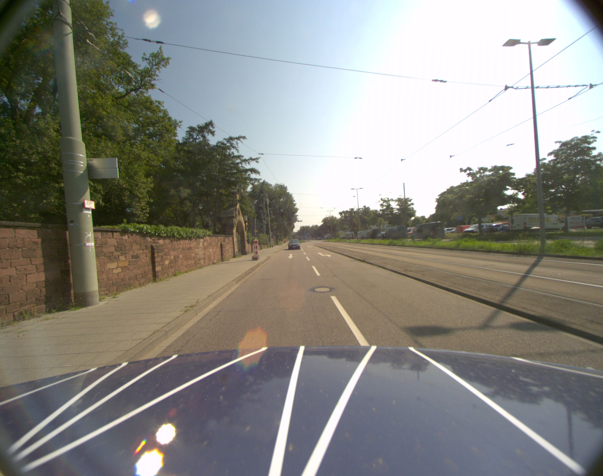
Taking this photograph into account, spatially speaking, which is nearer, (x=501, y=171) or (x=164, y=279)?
(x=164, y=279)

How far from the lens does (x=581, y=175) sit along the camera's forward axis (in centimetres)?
2164

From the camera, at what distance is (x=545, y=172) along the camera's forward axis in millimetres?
22426

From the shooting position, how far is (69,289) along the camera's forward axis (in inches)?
189

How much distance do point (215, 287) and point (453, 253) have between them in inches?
546

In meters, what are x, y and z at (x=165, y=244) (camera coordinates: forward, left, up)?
(8.98, 5.80, -0.16)

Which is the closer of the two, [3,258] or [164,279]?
[3,258]

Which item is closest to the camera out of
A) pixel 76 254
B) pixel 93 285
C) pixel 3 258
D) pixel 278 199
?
pixel 3 258

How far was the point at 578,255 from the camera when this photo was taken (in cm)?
844

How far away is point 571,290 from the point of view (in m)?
5.14

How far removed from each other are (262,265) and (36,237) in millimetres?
9464

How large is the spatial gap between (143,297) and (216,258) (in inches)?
313

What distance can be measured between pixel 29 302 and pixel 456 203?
1420 inches

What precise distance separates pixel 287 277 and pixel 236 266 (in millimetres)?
5001

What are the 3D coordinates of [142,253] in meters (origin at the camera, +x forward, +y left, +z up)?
(7.52, 5.68, -0.49)

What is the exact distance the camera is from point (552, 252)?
30.5ft

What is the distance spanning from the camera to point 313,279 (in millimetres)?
8276

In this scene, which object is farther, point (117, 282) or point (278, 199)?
point (278, 199)

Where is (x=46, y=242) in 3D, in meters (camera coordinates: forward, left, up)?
(4.69, 5.66, -0.05)

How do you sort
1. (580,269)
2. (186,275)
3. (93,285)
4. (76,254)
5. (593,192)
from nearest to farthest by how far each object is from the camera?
(76,254) < (93,285) < (580,269) < (186,275) < (593,192)

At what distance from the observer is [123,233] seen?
6656 mm

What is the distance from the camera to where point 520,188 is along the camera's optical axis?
863 inches

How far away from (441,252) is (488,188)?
14.5 metres
